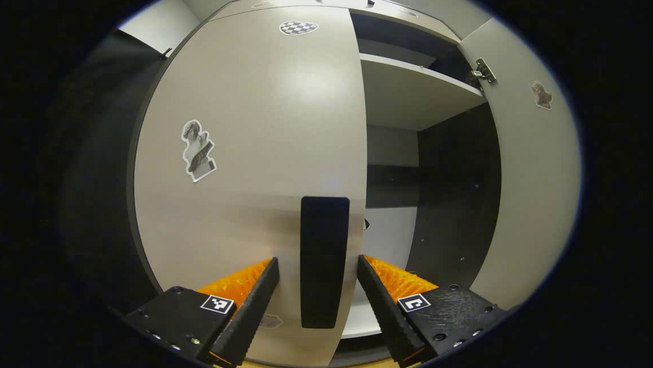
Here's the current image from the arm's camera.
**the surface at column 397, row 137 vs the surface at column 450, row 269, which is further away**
the surface at column 397, row 137

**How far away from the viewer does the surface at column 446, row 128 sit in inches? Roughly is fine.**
roughly 13 inches

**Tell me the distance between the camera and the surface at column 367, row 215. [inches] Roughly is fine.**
roughly 18 inches

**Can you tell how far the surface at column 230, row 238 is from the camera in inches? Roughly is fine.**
roughly 5 inches

